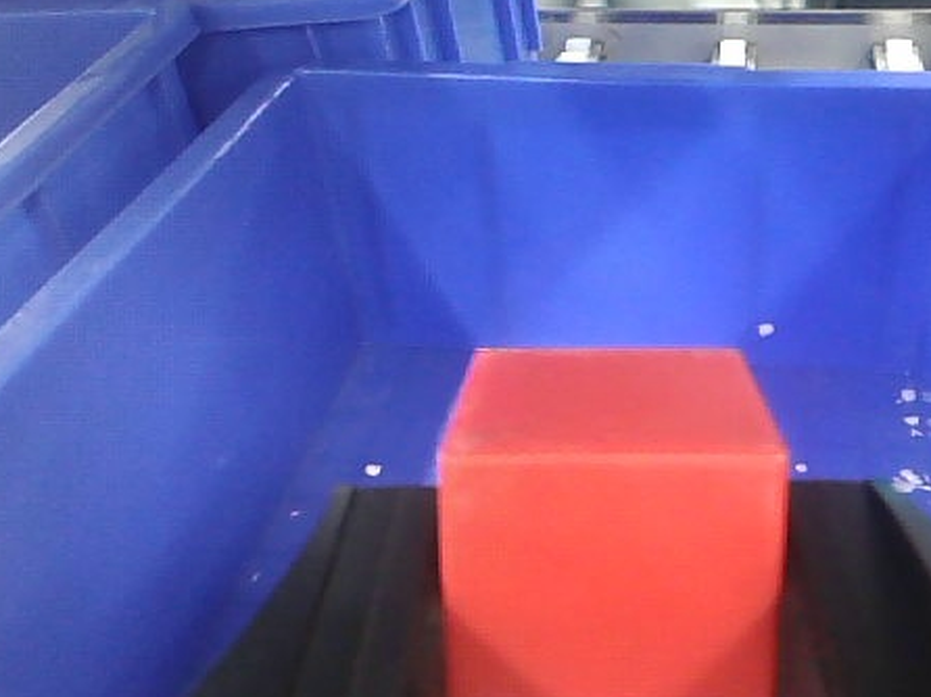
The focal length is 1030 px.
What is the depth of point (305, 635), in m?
0.088
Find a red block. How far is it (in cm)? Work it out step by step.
Location: (614, 481)
Edge pixels: (441, 553), (783, 553)
Span in pixels = 783 - 441 = 342 px
Actual span ≈ 3.4 cm
Distance = focal length × actual span / span in pixels = 1030 × 3.4 / 342 = 10.2 cm
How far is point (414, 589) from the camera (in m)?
0.096
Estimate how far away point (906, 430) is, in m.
0.517
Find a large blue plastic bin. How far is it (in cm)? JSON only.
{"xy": [61, 105], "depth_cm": 42.6}
